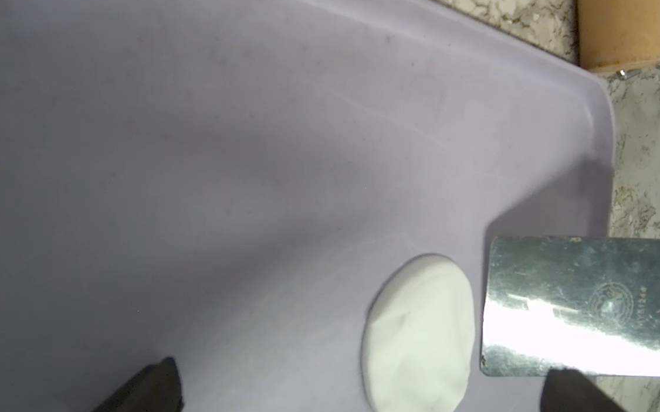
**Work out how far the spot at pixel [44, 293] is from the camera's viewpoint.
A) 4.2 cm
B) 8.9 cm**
B)

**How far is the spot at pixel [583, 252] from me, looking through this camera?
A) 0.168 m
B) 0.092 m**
A)

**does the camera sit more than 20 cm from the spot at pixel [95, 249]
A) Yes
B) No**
B)

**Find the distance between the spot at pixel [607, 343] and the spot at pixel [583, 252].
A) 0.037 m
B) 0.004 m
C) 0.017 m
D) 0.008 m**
A)

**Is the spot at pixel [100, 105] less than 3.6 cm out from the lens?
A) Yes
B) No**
B)

